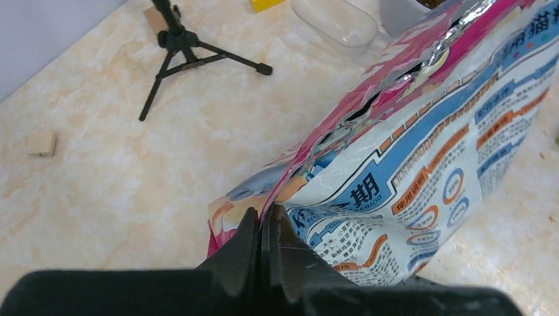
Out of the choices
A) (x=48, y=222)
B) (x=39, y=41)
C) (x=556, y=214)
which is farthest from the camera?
(x=39, y=41)

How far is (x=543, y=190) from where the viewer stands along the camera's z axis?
410 mm

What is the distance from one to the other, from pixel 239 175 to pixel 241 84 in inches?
5.20

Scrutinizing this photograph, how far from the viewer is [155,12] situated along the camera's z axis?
51.9 centimetres

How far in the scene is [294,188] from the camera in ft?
0.478

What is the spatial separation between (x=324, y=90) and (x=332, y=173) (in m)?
0.342

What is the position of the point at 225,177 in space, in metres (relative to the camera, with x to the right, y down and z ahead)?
(-0.069, 0.025, 0.445)

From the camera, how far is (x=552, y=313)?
36.6 cm

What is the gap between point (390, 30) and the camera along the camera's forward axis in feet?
1.637

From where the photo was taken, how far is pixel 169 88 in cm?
49.8

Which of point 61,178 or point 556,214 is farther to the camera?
point 61,178

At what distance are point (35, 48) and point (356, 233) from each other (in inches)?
21.45

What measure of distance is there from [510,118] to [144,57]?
473 millimetres

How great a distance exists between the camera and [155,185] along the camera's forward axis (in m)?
0.448

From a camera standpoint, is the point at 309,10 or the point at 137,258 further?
the point at 309,10

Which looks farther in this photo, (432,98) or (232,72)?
(232,72)

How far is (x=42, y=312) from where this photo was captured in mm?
32

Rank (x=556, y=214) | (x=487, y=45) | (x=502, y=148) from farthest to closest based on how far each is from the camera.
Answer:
(x=556, y=214) > (x=502, y=148) > (x=487, y=45)

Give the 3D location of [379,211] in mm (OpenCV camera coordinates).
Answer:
(51, 27, 182)

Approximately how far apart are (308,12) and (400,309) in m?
0.475

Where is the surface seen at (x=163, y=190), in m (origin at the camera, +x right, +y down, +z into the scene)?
(-0.147, 0.042, 0.444)

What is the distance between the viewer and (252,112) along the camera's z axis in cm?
47.5

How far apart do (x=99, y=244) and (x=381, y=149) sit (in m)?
0.394
